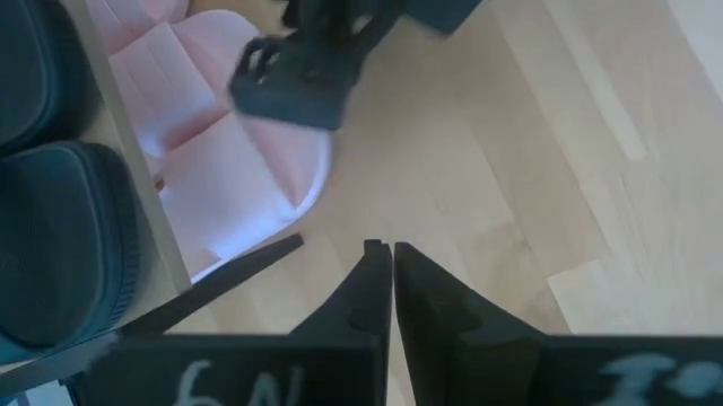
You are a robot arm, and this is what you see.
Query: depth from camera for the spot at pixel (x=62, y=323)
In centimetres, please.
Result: roughly 16.5 cm
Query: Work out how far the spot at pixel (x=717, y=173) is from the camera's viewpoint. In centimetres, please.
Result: roughly 23.3 cm
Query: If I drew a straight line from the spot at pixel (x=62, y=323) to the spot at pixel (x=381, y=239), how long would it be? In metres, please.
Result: roughly 0.205 m
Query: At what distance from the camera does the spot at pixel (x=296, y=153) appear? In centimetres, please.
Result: roughly 28.0 cm
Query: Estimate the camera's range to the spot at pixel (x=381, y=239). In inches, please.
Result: roughly 11.8 in
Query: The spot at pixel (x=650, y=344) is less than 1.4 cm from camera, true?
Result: nope
